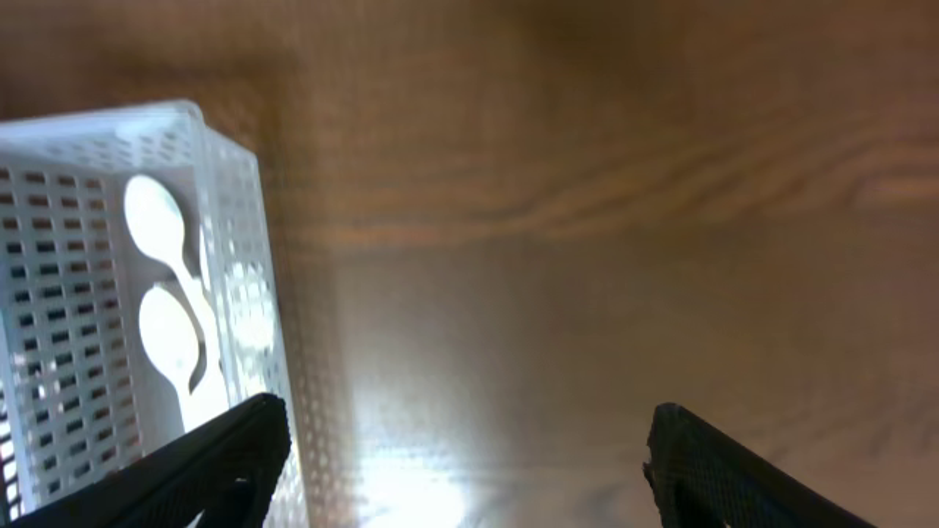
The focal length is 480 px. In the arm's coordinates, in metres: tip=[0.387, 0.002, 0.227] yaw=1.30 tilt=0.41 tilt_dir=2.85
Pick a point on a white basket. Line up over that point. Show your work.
White basket: at (90, 412)
Going straight down, the gripper lands at: (464, 306)
Error right in the picture ≈ -0.232 m
Error up in the picture ≈ -0.064 m
Picture right, in the arm's axes = (cos(yaw), sin(yaw)) = (cos(1.30), sin(1.30)) = (0.267, 0.964)
Picture up, in the arm's axes = (-sin(yaw), cos(yaw)) = (-0.964, 0.267)
Move = error right × picture right + error up × picture up = -0.232 × (0.267, 0.964) + (-0.064) × (-0.964, 0.267) = (0.000, -0.241) m
New position = tip + move = (0.387, 0.002) + (0.000, -0.241) = (0.387, -0.239) m
Length of the move = √(0.000² + (-0.241)²) = 0.241 m
Lined up already (within 0.02 m)? 0.241 ≥ 0.02, so no
